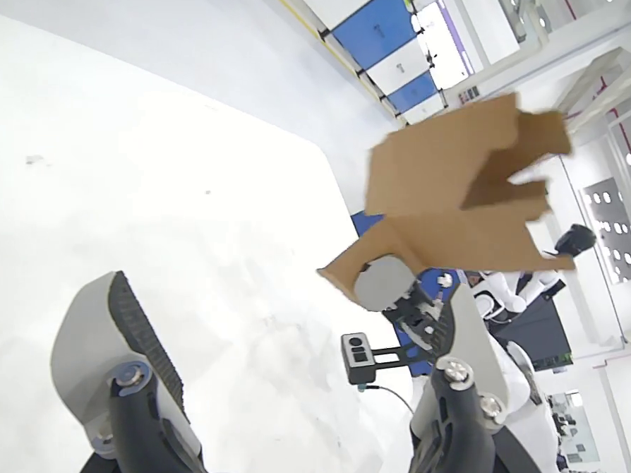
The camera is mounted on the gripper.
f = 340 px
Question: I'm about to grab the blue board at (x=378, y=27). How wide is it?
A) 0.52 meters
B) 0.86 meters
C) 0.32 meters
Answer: B

